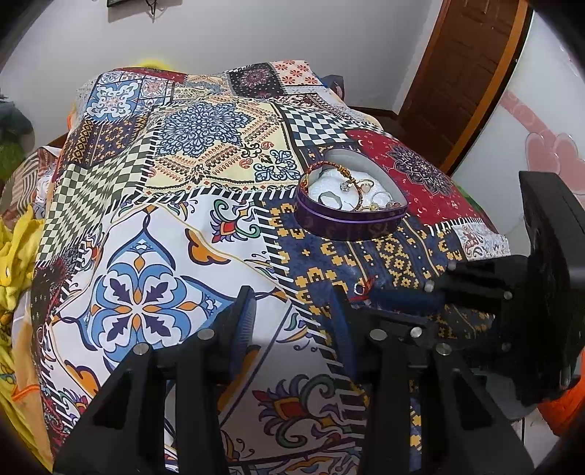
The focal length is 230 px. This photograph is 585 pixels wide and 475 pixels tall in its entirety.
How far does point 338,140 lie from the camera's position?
0.282 m

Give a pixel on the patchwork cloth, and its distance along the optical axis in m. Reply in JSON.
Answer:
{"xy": [190, 154], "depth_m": 0.213}

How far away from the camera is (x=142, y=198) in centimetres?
16.1

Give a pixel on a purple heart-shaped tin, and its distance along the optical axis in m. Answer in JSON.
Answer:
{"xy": [347, 219], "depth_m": 0.173}

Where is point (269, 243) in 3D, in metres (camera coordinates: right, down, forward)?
(-0.019, 0.007, 0.178)

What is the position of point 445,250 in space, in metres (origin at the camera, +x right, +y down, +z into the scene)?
(0.153, 0.015, 0.189)

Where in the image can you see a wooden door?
[460, 73]

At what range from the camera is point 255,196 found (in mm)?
207

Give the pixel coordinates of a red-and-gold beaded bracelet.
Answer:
[350, 179]

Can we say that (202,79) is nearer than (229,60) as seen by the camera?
Yes

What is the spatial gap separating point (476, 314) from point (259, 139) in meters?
0.304

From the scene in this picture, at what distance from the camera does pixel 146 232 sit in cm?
13.4

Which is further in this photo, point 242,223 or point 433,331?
point 242,223

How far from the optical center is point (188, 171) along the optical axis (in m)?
0.196

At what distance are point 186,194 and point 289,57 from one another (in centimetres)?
143.3

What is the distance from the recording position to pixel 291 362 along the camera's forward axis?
10.4cm

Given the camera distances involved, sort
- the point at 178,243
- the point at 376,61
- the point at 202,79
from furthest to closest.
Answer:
the point at 376,61
the point at 202,79
the point at 178,243

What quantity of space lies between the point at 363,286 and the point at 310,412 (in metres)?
0.103

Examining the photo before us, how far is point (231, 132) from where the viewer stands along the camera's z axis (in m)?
0.244

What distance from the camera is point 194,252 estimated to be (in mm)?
144

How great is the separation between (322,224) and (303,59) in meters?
1.498
